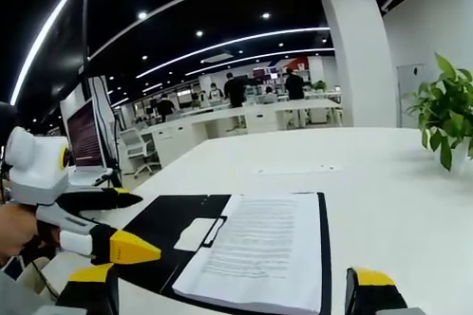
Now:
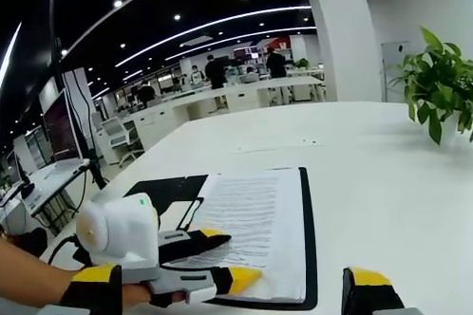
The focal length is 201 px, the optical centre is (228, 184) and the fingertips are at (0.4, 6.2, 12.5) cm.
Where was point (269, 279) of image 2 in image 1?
[287, 292]
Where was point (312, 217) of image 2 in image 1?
[329, 238]
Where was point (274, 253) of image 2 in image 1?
[293, 269]
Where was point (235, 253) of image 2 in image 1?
[256, 268]
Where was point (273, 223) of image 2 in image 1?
[292, 242]
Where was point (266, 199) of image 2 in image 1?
[286, 220]
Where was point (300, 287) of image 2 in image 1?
[316, 301]
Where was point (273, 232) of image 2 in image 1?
[292, 250]
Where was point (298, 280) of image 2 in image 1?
[314, 295]
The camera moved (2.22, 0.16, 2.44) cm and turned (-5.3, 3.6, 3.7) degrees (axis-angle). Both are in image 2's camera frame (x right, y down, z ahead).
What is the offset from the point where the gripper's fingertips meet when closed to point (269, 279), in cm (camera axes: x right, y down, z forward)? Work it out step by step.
Same point in image 1: (287, 292)
Lens distortion: too large to triangulate
Estimated depth ≈ 21.7 cm
Right of the camera ≈ 4.9 cm
Down from the camera ≈ 11.4 cm
From the fingertips = (right, down, depth) - fingertips = (4.9, 11.4, 21.7) - (0.4, 6.2, 12.5) = (4.5, 5.2, 9.2) cm
Between the fingers? no
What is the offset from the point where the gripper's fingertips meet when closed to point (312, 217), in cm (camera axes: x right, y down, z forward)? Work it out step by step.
Same point in image 1: (329, 238)
Lens distortion: too large to triangulate
Estimated depth ≈ 29.8 cm
Right of the camera ≈ 13.6 cm
Down from the camera ≈ 5.3 cm
From the fingertips = (right, down, depth) - fingertips = (13.6, 5.3, 29.8) - (0.4, 6.2, 12.5) = (13.2, -0.9, 17.3) cm
Between the fingers? no
